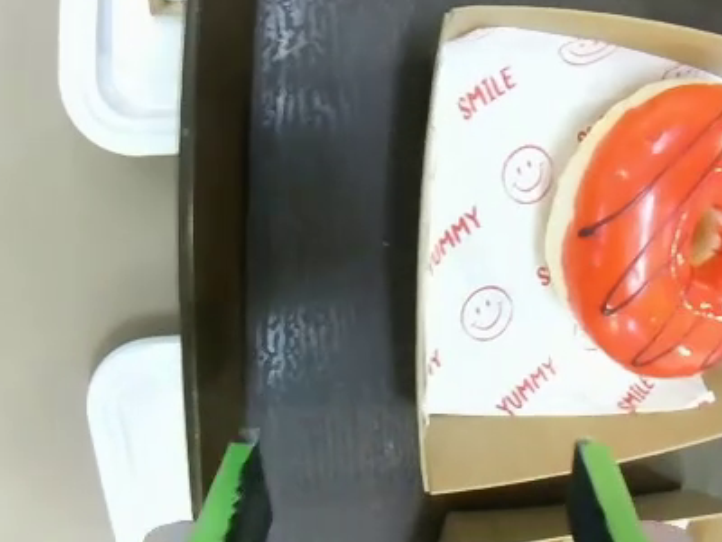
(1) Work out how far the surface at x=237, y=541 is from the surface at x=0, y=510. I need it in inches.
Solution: Somewhere around 14.9 inches.
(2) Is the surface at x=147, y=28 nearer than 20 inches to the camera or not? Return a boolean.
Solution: true
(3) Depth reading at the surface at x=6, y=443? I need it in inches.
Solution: It's about 14.9 inches away.
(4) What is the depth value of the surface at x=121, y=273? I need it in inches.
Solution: Around 14.6 inches.
